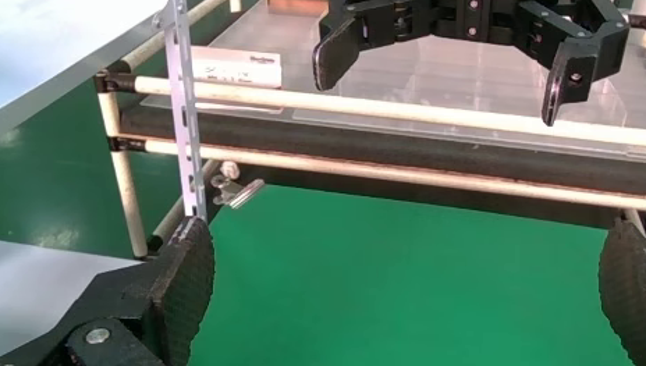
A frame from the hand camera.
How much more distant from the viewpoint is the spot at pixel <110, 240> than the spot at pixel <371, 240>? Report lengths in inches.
55.0 inches
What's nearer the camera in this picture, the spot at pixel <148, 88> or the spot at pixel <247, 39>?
the spot at pixel <148, 88>
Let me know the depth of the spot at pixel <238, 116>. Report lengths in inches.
43.0 inches
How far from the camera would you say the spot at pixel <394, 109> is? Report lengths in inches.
38.0 inches
